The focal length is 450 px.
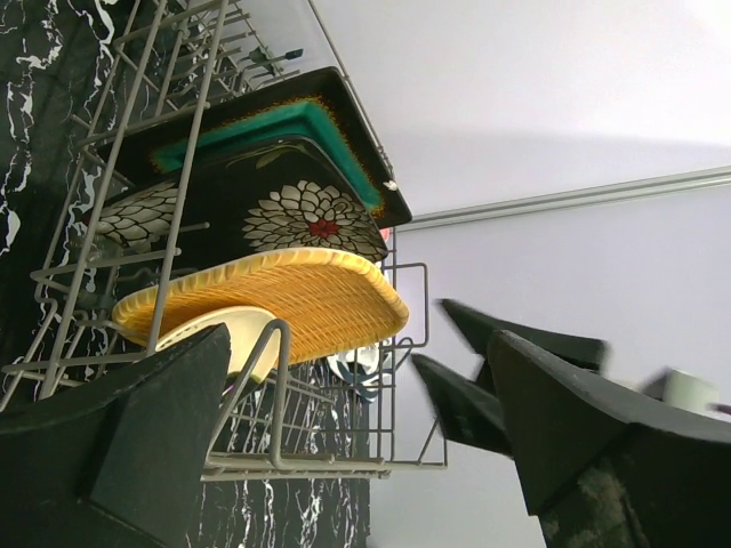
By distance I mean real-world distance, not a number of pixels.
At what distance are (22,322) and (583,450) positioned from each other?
38.2 centimetres

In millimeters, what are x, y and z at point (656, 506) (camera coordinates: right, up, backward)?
(43, -34, -65)

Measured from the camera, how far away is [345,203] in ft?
1.210

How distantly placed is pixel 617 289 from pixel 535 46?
21.53 inches

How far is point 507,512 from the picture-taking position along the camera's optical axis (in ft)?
2.861

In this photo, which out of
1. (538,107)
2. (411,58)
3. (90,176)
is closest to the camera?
(90,176)

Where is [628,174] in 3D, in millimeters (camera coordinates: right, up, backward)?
(537, 214, -906)

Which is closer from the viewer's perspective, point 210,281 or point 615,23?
point 210,281

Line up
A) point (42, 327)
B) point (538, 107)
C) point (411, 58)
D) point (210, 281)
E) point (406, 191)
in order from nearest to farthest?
1. point (210, 281)
2. point (42, 327)
3. point (411, 58)
4. point (538, 107)
5. point (406, 191)

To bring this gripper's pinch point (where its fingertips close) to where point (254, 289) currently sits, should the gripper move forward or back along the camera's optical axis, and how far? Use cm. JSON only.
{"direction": "forward", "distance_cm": 17.5}

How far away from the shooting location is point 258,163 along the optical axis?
31.6cm

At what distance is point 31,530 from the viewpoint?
0.064 meters

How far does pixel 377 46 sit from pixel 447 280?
0.585 metres

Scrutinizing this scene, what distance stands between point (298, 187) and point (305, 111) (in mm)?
57

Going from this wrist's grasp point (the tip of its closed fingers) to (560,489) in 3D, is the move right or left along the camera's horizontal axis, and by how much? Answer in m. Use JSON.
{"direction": "right", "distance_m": 0.043}

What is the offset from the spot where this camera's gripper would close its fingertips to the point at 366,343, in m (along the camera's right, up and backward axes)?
(0.001, -0.042, -0.275)

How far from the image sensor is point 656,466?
6.4 centimetres

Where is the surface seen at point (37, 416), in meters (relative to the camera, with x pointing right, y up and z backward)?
(-0.052, -0.022, -0.069)

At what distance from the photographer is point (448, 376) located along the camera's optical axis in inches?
12.12

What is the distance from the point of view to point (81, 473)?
0.070m

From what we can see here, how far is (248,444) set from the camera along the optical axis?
0.562 metres

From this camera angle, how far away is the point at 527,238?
100.8 cm

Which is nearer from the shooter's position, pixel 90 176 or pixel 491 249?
pixel 90 176

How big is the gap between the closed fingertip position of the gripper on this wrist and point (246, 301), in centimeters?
21.5

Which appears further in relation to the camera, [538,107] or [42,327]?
[538,107]

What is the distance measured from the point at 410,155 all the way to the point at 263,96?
1.844 ft

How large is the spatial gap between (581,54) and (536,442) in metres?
0.660
